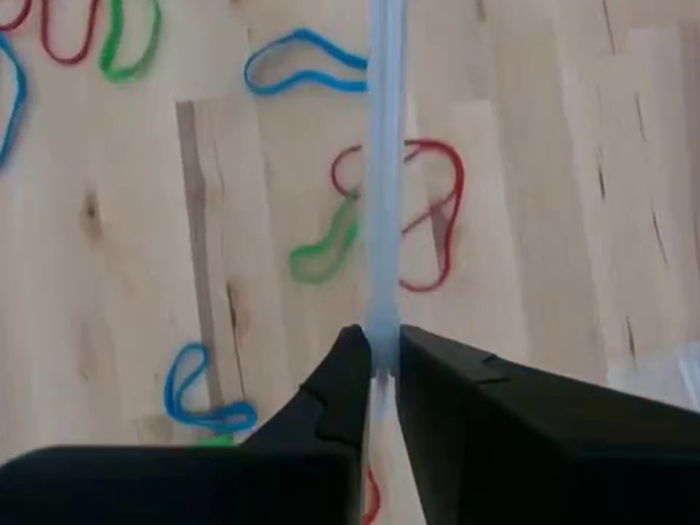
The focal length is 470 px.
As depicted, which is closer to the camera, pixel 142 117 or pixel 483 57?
pixel 142 117

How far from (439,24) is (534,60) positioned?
0.058m

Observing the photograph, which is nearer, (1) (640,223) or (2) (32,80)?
(2) (32,80)

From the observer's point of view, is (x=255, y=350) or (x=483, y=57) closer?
(x=255, y=350)

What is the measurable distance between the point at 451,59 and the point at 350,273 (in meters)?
0.134

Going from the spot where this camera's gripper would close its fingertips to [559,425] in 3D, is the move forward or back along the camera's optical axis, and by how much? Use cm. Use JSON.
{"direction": "back", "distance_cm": 6.0}

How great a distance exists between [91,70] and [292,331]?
0.587ft

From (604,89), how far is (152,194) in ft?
0.859

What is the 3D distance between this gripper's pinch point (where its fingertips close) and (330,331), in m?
0.146

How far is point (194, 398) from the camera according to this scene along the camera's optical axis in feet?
0.800

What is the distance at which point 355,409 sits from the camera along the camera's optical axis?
0.066 meters

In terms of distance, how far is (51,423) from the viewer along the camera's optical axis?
23.6cm

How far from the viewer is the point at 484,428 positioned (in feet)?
0.209

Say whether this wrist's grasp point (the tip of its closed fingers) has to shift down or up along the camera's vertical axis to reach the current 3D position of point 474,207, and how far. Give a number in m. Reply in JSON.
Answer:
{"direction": "up", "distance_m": 0.050}

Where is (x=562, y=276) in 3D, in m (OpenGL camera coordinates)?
(0.118, -0.008, -0.269)

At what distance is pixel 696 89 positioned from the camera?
11.16 inches

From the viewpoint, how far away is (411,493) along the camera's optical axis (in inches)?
9.94

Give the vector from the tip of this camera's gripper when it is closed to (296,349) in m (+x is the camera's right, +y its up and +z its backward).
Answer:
(-0.034, -0.027, -0.142)

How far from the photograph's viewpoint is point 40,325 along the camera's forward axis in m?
0.238

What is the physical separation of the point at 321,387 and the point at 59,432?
231 millimetres

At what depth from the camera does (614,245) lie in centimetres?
27.3

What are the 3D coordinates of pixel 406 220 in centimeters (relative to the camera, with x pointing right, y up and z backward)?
(3.0, 2.3, -26.1)

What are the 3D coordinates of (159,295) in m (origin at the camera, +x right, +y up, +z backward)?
(-0.101, -0.017, -0.246)

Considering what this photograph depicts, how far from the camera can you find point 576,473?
0.127 feet
